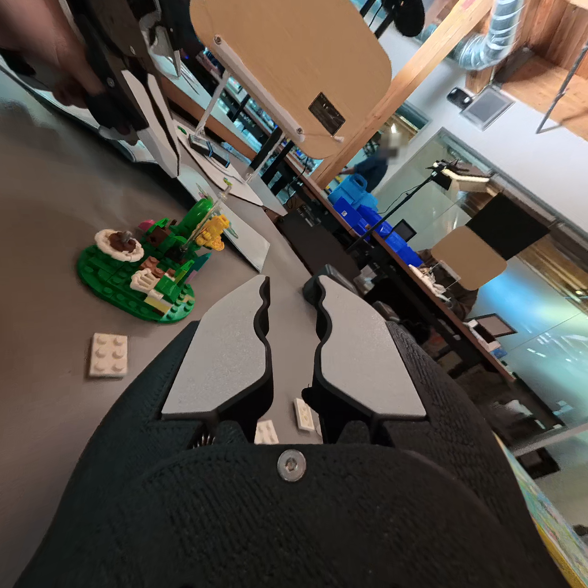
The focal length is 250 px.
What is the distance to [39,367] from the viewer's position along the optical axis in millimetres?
113

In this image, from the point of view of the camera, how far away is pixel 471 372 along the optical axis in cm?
360.0

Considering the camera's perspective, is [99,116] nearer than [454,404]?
No

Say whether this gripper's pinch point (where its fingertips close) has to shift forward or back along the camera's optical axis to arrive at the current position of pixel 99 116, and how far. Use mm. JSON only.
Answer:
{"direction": "forward", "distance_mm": 79}

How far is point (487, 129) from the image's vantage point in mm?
3129

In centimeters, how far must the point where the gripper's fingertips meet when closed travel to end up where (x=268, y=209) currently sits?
51.9

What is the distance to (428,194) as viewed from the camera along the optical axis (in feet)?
11.508

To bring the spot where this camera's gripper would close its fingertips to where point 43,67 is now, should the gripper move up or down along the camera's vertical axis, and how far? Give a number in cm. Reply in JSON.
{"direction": "up", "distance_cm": 18.2}

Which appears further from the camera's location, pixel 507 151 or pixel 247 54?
pixel 507 151

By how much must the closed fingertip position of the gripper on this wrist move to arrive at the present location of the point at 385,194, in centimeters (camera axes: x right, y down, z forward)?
(141.5, -152.0, 366.0)

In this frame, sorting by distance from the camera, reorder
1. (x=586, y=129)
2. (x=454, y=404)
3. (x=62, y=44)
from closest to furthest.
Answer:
(x=454, y=404) < (x=62, y=44) < (x=586, y=129)

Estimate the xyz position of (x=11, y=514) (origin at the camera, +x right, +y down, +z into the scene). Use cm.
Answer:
(-9.5, 7.5, 8.3)

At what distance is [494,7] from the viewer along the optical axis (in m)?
1.949

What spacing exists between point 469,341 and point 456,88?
3.652 m

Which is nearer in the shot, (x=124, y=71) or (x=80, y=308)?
(x=80, y=308)

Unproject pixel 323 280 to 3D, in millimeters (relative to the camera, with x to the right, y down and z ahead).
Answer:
(14, -7, 121)

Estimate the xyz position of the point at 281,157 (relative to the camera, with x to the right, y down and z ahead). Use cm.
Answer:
(-9.9, -111.5, 201.2)

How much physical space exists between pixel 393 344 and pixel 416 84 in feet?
11.138

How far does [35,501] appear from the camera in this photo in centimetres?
8.8

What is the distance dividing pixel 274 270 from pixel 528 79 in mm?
4489

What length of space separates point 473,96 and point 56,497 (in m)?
4.726

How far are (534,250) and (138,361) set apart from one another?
4.188 meters

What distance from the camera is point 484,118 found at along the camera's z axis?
312.8 centimetres

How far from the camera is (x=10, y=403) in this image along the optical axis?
9.9 cm

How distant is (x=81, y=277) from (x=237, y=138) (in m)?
0.718

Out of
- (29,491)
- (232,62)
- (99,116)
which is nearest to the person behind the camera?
(29,491)

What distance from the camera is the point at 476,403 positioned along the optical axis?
459.4 centimetres
